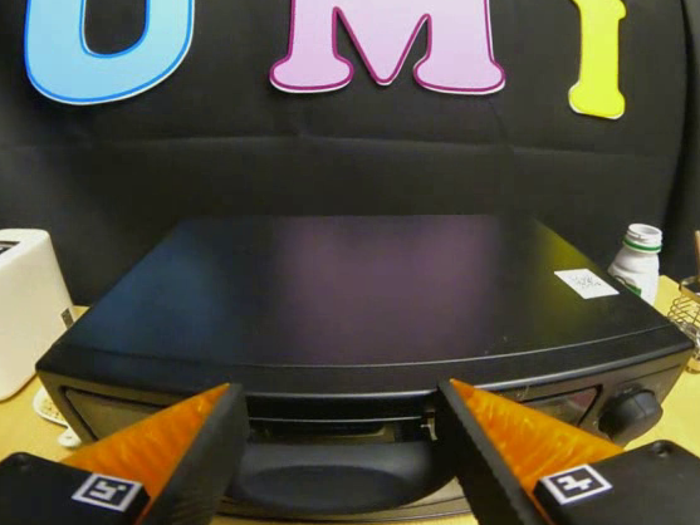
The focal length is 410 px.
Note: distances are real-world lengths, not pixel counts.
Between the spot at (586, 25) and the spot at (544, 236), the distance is 602 mm.
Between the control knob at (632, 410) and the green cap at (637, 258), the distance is 232 mm.
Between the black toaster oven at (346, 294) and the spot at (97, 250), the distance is 510 mm.
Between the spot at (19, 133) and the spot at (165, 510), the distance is 650 mm.
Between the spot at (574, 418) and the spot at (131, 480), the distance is 185 mm.
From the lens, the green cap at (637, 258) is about 322 mm away.
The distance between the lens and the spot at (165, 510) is 70 mm.
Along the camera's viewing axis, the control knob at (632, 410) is 154 mm out.
